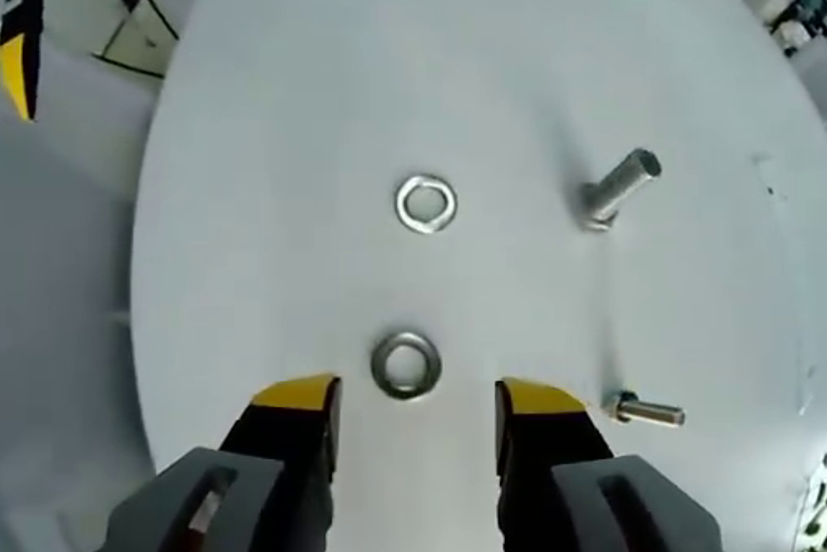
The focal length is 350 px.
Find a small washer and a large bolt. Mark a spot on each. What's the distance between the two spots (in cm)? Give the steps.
Small washer: pixel (407, 339), depth ≈ 16.8 cm
Large bolt: pixel (603, 199), depth ≈ 16.4 cm
Difference across the image ≈ 12.7 cm
Depth difference = 16.8 − 16.4 = 0.4 cm
Straight-line distance = √(difference across the image² + depth difference²) = √(12.7² + 0.4²) = 12.7 cm
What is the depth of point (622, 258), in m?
0.182
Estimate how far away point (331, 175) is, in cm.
19.8
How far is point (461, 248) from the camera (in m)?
0.184
